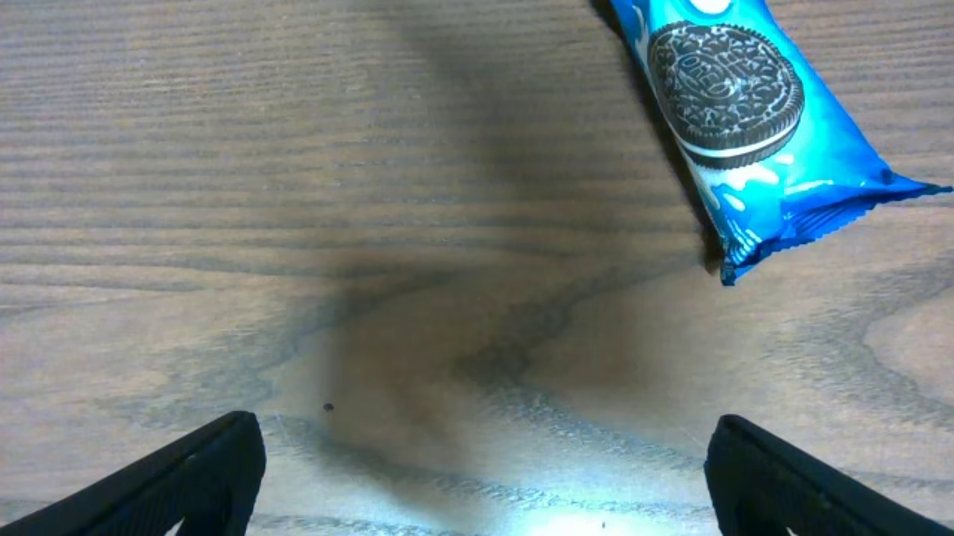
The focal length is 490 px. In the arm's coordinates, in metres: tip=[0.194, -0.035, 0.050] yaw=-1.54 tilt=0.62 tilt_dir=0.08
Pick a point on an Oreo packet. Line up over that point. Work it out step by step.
Oreo packet: at (793, 173)
Spot straight below the gripper: (485, 404)
Offset right in the picture ≈ 0.082 m
Offset up in the picture ≈ 0.065 m
Picture right, in the arm's axes = (cos(yaw), sin(yaw)) = (cos(-1.54), sin(-1.54)) = (0.031, -1.000)
Picture up, in the arm's axes = (-sin(yaw), cos(yaw)) = (1.000, 0.031)
Move = offset right · picture right + offset up · picture up = 0.082 · (0.031, -1.000) + 0.065 · (1.000, 0.031) = (0.068, -0.080) m
Goal = tip + move = (0.194, -0.035) + (0.068, -0.080) = (0.262, -0.115) m
Length of the move = √(0.068² + (-0.080)²) = 0.105 m
Lined up before the move (within 0.02 m)? 0.105 ≥ 0.02, so no
